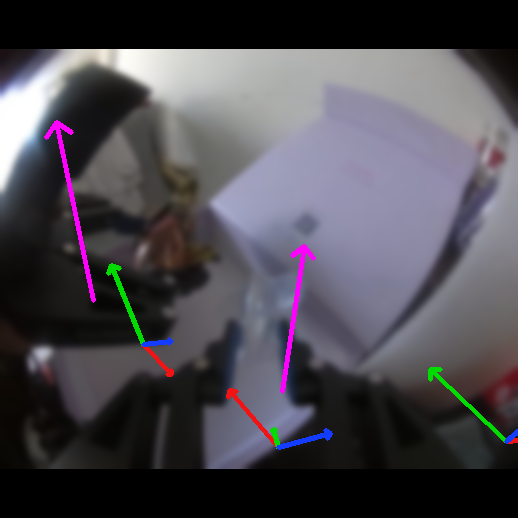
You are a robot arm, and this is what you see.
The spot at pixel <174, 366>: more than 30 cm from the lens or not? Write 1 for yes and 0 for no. 0
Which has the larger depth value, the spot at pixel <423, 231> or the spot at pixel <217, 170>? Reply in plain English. The spot at pixel <217, 170>, it's more distant.
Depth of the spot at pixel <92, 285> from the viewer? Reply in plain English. Depth: 6 cm.
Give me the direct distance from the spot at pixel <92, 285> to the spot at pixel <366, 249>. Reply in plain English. It comes to 18 cm.
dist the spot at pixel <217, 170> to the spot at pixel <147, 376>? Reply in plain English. Approximately 65 cm.
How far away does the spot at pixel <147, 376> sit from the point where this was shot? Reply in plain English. 6 cm from the camera.
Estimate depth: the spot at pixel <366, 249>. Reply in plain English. 14 cm.
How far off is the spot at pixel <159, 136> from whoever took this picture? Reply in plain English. It's about 69 cm away.
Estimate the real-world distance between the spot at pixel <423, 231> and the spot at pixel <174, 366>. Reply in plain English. Around 26 cm.
